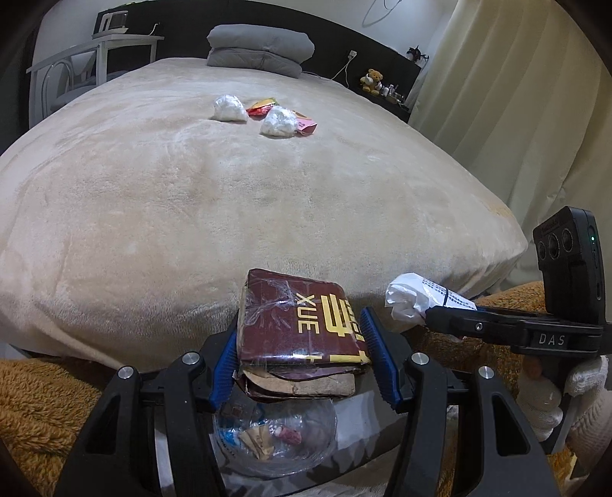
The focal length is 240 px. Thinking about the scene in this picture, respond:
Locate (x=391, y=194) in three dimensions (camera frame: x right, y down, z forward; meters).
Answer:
(0.119, -0.086, 0.313)

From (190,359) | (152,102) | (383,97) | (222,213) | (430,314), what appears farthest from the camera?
(383,97)

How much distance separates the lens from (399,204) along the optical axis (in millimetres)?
306

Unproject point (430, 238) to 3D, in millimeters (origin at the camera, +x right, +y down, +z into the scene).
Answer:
(172, -22, 299)

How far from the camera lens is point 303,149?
30.8cm

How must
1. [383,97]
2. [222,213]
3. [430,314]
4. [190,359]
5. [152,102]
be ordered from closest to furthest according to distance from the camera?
[190,359]
[430,314]
[222,213]
[152,102]
[383,97]

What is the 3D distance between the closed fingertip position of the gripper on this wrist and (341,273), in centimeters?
9.6

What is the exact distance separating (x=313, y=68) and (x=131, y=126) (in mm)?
1929

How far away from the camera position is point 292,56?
3.666ft

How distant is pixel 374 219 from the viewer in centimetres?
27.1

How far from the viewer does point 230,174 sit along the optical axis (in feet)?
0.746

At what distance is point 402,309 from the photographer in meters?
0.157

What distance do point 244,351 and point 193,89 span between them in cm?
64.3

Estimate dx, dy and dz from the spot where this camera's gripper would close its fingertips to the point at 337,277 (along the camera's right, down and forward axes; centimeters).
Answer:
(2.8, -1.4, 8.6)

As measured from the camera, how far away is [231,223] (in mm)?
199

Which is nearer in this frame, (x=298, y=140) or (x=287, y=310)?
(x=287, y=310)

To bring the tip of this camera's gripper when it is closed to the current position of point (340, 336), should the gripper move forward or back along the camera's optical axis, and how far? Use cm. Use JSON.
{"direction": "back", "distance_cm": 3.7}

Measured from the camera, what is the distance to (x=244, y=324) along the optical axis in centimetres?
9.2

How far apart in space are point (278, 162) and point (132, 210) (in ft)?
0.561

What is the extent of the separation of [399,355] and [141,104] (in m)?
0.519

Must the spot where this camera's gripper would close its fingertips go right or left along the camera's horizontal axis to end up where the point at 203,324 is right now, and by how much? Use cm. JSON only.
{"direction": "left", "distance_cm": 8.1}

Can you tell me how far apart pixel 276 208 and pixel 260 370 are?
0.562 feet

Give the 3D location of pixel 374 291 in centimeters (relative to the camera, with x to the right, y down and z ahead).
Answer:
(6.8, 3.8, 23.4)

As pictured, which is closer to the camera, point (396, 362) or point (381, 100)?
point (396, 362)

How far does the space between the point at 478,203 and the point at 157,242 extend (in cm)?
66.9

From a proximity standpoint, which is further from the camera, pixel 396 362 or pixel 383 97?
pixel 383 97

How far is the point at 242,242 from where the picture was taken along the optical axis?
0.633ft
